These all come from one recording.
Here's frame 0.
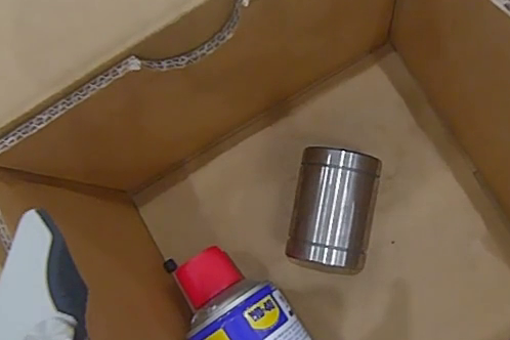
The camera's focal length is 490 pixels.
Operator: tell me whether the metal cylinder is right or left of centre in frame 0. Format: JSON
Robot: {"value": "right"}
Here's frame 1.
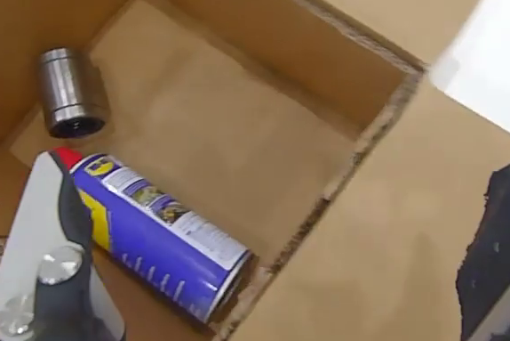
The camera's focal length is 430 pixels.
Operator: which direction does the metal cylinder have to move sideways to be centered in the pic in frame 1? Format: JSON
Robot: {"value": "right"}
